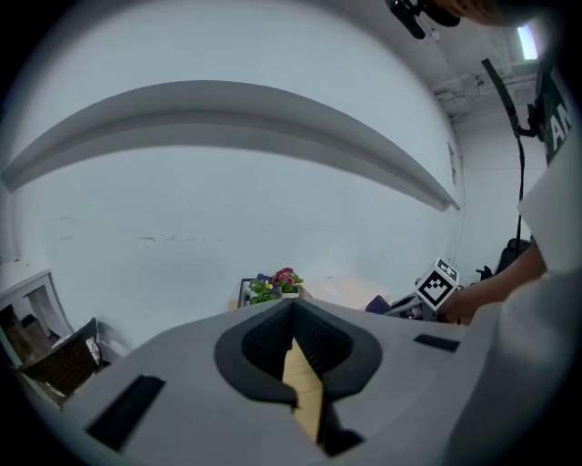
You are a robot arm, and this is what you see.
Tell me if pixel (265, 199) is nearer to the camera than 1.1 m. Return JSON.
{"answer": true}
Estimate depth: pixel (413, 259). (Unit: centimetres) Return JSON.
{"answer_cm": 99}
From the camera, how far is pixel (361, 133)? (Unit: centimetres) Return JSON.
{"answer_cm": 49}
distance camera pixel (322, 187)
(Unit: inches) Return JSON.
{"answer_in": 23}
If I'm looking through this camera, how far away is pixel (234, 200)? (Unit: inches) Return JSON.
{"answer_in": 18}
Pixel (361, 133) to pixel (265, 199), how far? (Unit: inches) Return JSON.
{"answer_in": 20}
